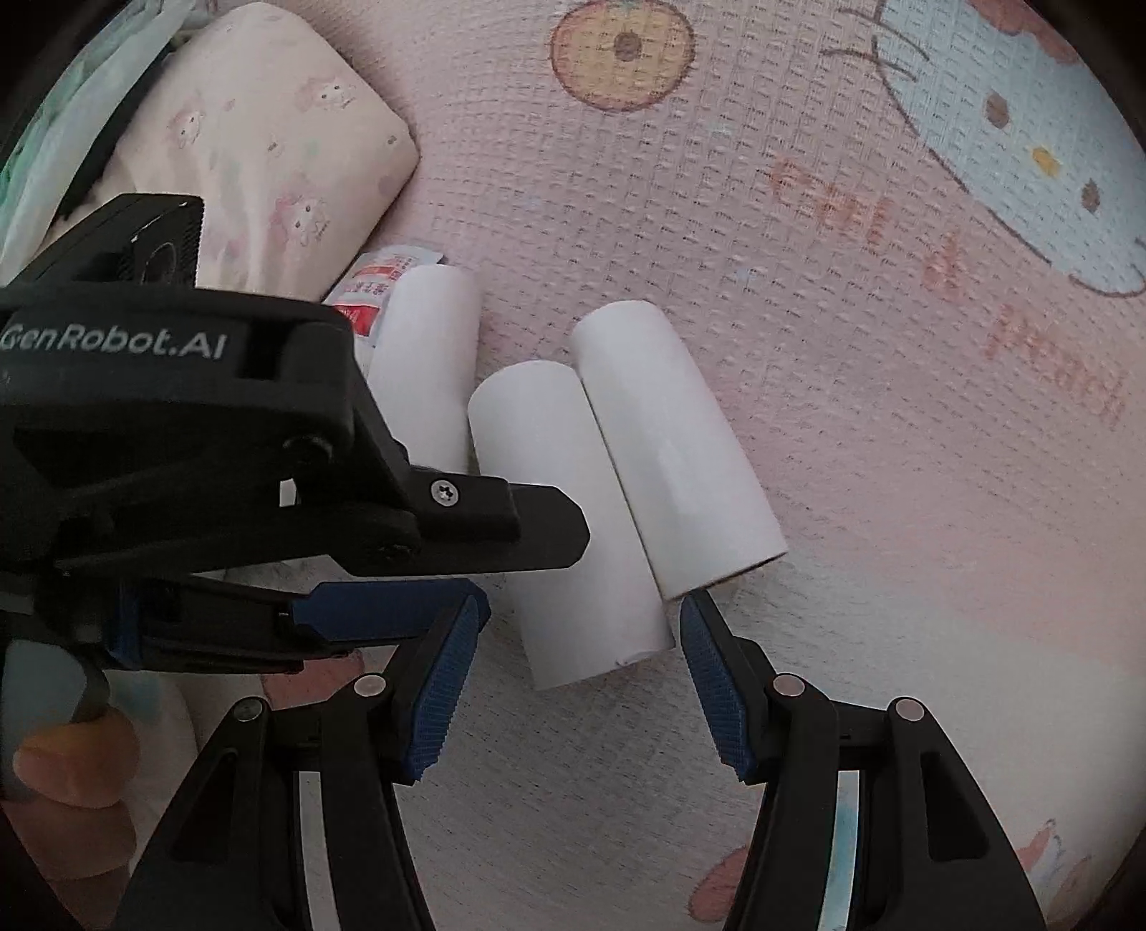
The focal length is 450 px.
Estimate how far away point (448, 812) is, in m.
0.13
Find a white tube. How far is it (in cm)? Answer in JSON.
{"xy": [706, 521], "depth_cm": 13.2}
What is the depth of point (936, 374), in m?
0.15
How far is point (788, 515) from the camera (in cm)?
17.9
